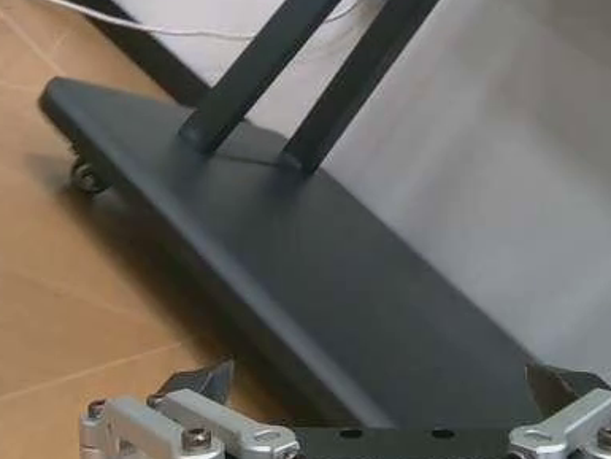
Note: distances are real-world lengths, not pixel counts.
Could you work out the distance between point (359, 286) and point (494, 224)? about 31.0cm
Could you work out the distance between point (610, 361) and point (521, 354)? about 13.1cm
Could you work out the distance between point (7, 370) and point (381, 316)? about 31.5cm
Give me the depth of point (381, 316). about 57.6cm
